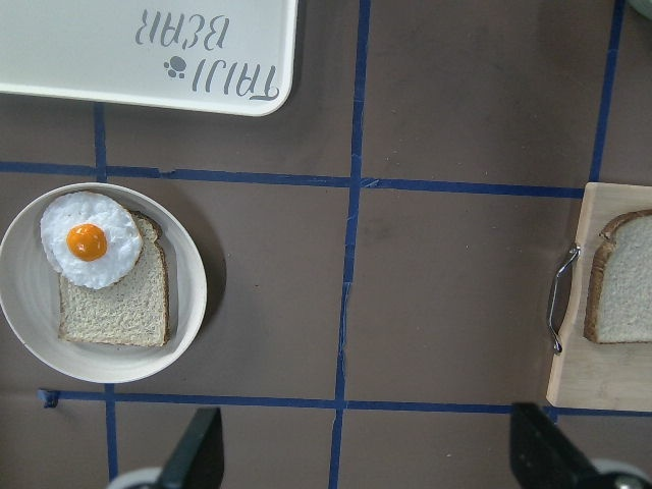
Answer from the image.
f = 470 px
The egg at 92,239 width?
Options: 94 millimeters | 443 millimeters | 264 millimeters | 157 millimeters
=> 94 millimeters
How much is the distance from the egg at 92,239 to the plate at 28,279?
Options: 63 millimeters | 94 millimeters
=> 94 millimeters
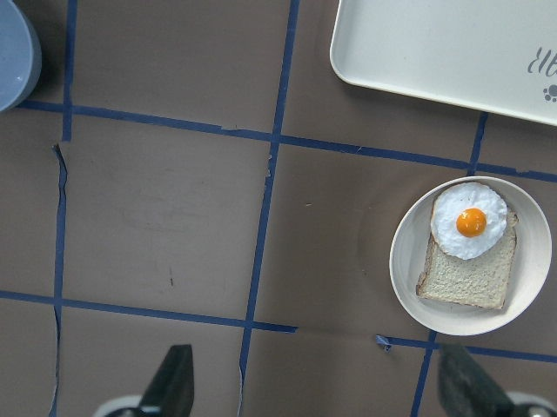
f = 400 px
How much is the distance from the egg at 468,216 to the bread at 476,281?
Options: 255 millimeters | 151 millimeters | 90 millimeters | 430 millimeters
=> 90 millimeters
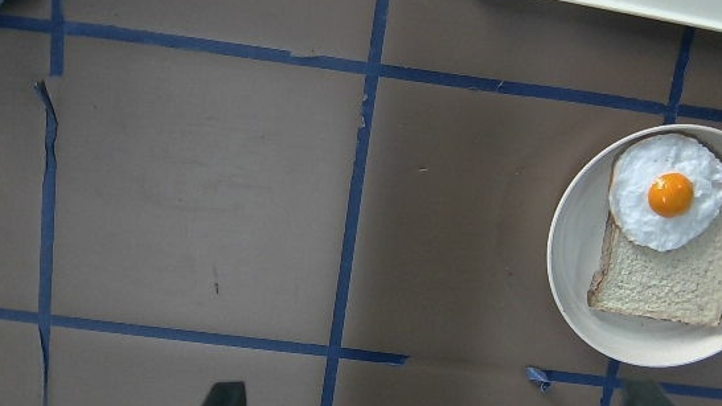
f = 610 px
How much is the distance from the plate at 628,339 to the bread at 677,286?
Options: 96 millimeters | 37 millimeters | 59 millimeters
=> 59 millimeters
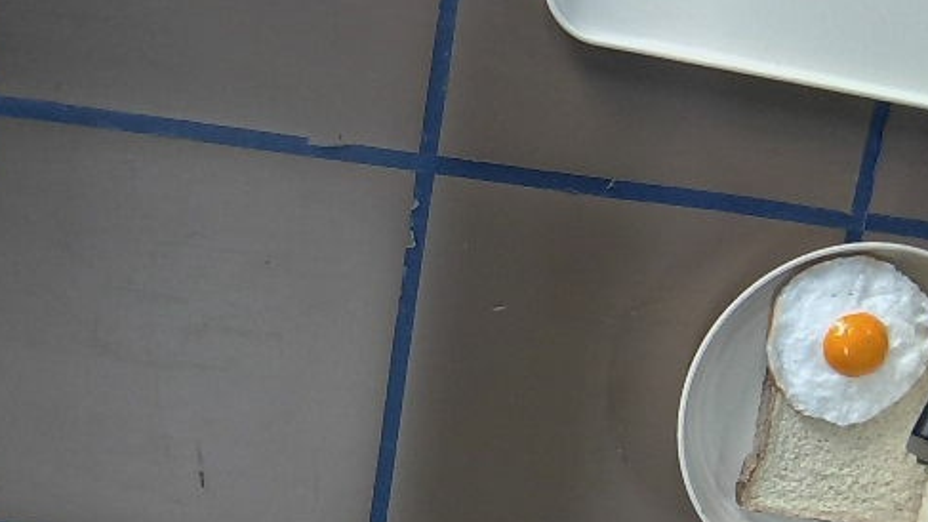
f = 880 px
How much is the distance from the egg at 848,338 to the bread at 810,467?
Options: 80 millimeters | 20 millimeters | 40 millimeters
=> 80 millimeters
